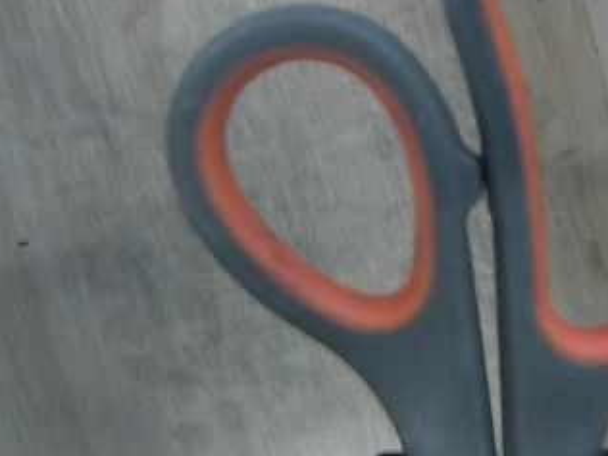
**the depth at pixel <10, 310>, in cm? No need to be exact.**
24 cm

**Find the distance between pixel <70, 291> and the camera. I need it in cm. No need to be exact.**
24 cm

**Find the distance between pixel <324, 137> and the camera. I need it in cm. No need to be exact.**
23 cm

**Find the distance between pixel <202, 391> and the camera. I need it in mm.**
245 mm

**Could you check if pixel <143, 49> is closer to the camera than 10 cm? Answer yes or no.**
No

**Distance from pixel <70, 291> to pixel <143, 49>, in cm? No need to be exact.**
6 cm

